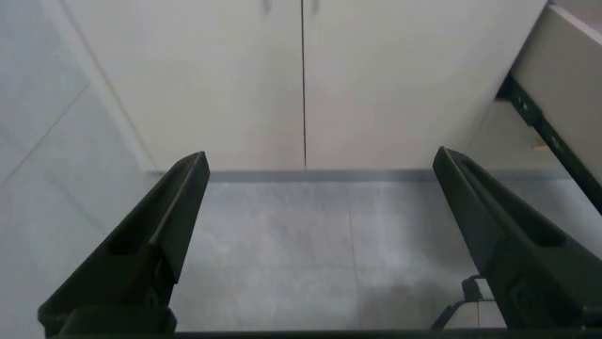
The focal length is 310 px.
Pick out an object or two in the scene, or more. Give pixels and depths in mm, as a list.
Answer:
- grey tiled floor [282, 254]: 836 mm
- white cabinet doors [297, 85]: 645 mm

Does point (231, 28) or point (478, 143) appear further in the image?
point (478, 143)

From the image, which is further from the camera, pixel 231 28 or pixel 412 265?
pixel 412 265

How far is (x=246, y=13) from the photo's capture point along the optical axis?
0.533 metres

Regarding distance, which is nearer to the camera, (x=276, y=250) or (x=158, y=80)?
(x=158, y=80)

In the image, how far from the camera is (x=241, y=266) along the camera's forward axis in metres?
0.817

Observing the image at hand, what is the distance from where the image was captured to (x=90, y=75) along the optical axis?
633 millimetres

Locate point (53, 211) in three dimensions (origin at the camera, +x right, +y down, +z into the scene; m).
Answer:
(-0.452, 0.072, 0.549)

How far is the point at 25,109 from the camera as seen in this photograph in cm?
49.5

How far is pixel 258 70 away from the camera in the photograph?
61.8 centimetres

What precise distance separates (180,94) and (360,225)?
0.587 metres

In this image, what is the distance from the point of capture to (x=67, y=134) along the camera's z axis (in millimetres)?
583

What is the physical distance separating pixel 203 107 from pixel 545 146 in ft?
2.767

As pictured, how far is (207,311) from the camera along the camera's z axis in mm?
746

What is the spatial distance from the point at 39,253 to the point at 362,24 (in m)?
0.695

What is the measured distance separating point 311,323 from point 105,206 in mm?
553

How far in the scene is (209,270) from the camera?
810 mm

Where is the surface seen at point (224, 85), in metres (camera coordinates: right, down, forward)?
(-0.162, -0.183, 0.647)
